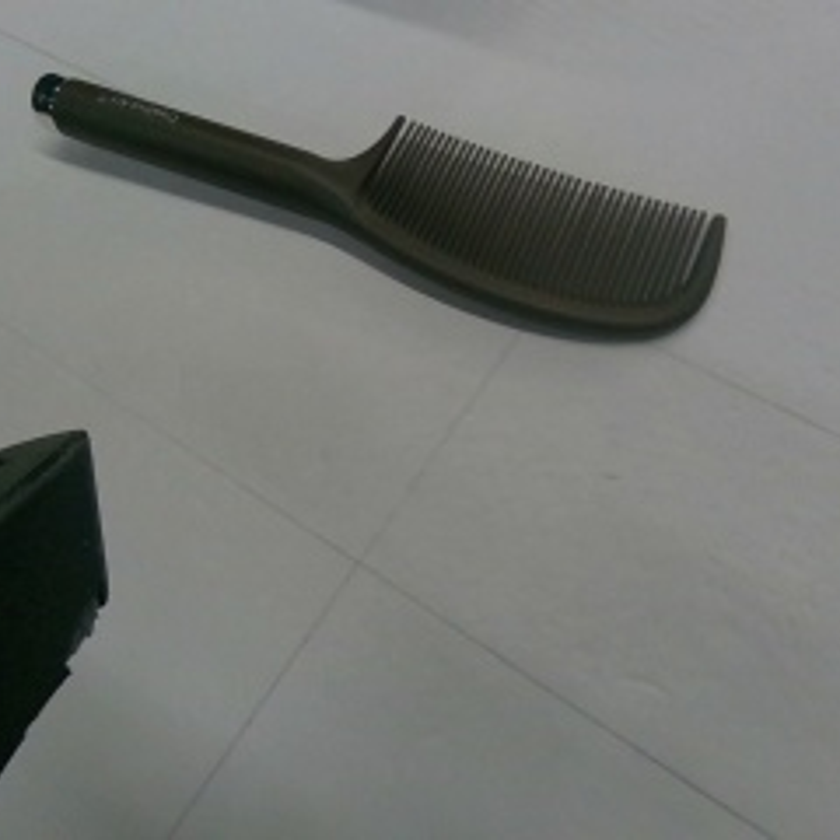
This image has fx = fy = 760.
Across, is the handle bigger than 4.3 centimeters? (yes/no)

no

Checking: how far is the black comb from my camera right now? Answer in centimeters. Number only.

21.7

